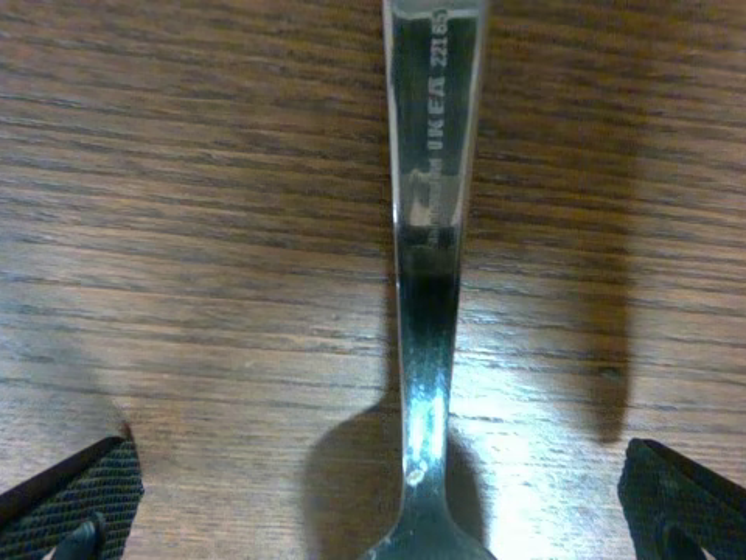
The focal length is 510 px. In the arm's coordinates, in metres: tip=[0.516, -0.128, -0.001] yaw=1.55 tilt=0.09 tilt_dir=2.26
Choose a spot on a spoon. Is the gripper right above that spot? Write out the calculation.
Spoon: at (435, 28)
Spot straight below the gripper: (372, 445)
Offset right in the image ≈ 0.008 m
Offset up in the image ≈ 0.074 m
Image right, in the arm's axes = (cos(yaw), sin(yaw)) = (cos(1.55), sin(1.55)) = (0.021, 1.000)
Image up, in the arm's axes = (-sin(yaw), cos(yaw)) = (-1.000, 0.021)
Move = offset right · image right + offset up · image up = 0.008 · (0.021, 1.000) + 0.074 · (-1.000, 0.021) = (-0.074, 0.010) m
Target = tip + move = (0.516, -0.128) + (-0.074, 0.010) = (0.442, -0.118) m
Length of the move = √((-0.074)² + 0.010²) = 0.075 m
Lined up (within 0.02 m)? 0.075 ≥ 0.02, so no
